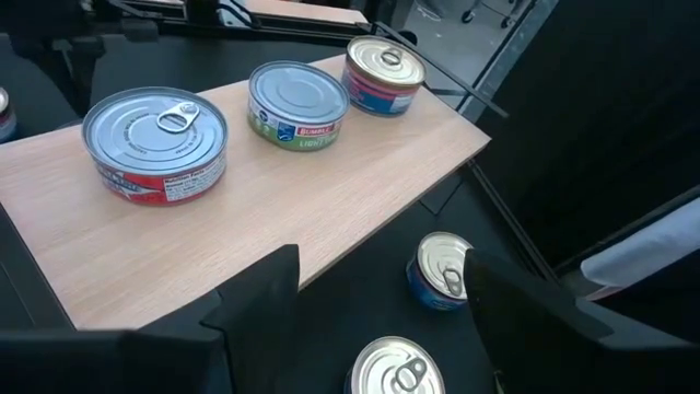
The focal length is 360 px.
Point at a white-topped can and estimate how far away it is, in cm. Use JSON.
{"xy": [395, 367], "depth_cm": 31.4}
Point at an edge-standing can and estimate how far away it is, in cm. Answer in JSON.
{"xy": [435, 264], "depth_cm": 40.0}
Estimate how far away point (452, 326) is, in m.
0.401
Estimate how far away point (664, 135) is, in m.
0.997
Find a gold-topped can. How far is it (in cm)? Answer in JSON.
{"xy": [385, 67], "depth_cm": 35.4}
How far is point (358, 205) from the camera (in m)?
0.282
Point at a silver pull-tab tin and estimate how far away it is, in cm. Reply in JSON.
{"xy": [181, 115], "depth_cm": 24.9}
